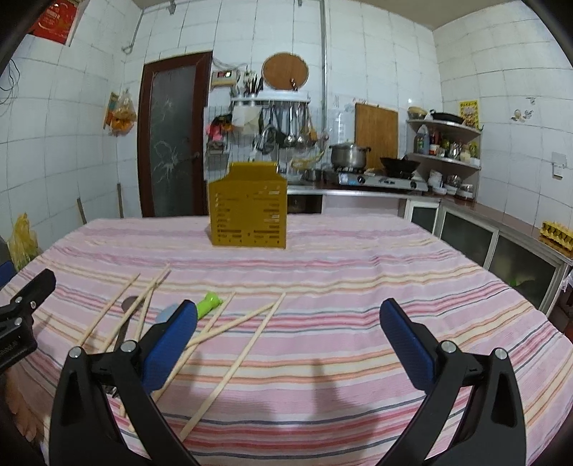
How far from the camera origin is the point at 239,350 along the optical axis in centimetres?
18.9

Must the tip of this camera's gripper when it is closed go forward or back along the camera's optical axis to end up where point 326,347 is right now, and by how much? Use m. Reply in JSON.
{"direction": "forward", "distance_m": 0.067}

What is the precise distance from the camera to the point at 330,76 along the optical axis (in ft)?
4.775

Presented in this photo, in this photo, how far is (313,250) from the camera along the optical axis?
412 millimetres

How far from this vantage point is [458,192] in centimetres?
148.6

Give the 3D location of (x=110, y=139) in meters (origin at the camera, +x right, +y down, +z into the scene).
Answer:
(-1.524, -0.827, 1.304)

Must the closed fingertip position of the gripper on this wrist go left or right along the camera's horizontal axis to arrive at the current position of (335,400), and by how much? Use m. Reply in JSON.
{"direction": "right", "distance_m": 0.037}

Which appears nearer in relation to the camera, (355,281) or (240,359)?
(240,359)

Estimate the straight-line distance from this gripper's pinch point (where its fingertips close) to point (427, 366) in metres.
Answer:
0.088

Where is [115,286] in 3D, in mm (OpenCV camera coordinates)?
(-271, 80, 261)

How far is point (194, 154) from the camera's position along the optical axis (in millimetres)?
1576

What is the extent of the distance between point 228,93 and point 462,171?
213.1 centimetres

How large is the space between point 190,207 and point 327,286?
1.699 metres

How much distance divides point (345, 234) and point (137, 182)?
1.864 m

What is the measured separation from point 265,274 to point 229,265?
68 mm

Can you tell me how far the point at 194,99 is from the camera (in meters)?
1.408

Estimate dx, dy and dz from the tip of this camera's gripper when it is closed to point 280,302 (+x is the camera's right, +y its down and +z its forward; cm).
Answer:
(-1.0, 4.6, 13.6)

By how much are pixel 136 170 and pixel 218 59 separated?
1.166 m

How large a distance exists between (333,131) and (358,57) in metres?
0.805

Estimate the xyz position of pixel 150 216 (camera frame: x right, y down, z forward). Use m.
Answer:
(-1.225, -0.170, 1.701)

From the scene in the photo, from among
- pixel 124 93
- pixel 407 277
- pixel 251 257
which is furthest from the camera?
pixel 124 93

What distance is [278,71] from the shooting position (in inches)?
54.68

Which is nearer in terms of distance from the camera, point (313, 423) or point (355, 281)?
point (313, 423)

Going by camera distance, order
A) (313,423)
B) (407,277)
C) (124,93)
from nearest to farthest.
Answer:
(313,423) → (407,277) → (124,93)

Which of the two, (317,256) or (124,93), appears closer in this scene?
(317,256)

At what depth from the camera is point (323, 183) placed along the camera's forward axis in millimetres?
1440

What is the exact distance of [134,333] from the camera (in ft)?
0.609
